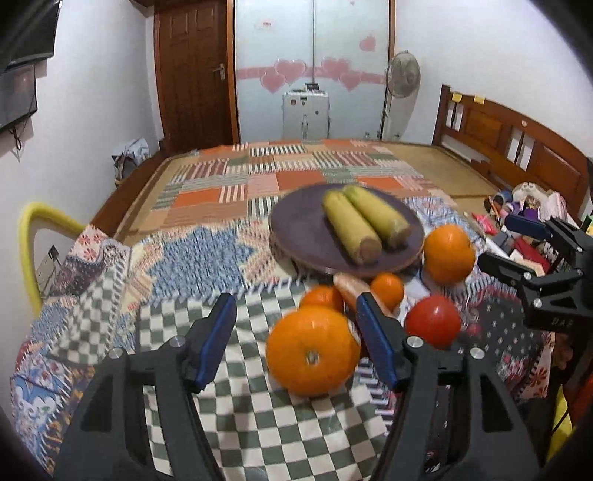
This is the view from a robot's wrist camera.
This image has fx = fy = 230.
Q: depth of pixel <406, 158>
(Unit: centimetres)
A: Pixel <406, 158> sits about 110.5 cm away.
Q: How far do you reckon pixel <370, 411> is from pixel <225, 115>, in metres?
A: Close to 2.725 m.
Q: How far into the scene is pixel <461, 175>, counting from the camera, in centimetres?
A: Maybe 101.0 cm.
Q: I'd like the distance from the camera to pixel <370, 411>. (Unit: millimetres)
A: The camera is 124 mm from pixel <370, 411>.
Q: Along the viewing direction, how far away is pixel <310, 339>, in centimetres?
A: Roughly 12.5 cm from the viewpoint.
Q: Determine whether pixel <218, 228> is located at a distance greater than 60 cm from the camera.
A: no
